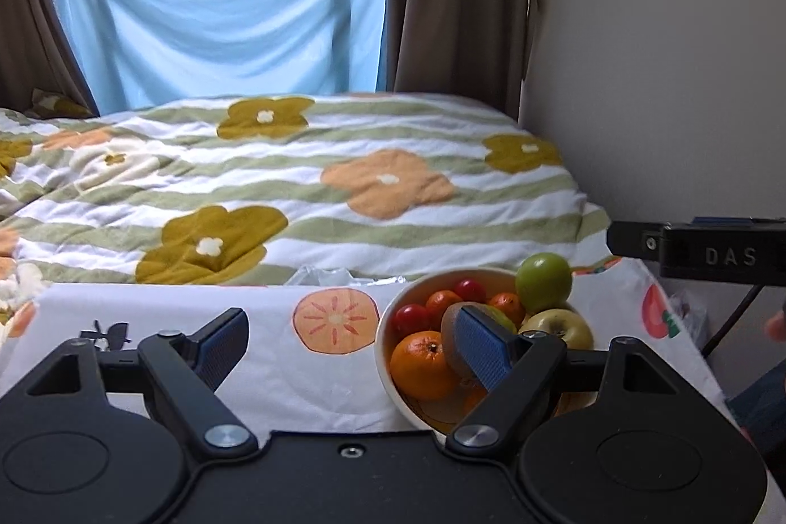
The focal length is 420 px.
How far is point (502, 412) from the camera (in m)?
0.07
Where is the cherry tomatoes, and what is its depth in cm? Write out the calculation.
Position in the image: (412, 316)
Opposite edges: (393, 326), (428, 312)
Size in the image = √((428 - 393)² + (326 - 312)²) = 38 px
True size ≈ 3.2 cm
Distance = focal length × true size / size in the image = 420 × 3.2 / 38 = 35.4 cm
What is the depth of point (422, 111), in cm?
121.6
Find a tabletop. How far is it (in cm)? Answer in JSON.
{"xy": [302, 370], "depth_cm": 34.3}
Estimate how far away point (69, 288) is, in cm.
40.2
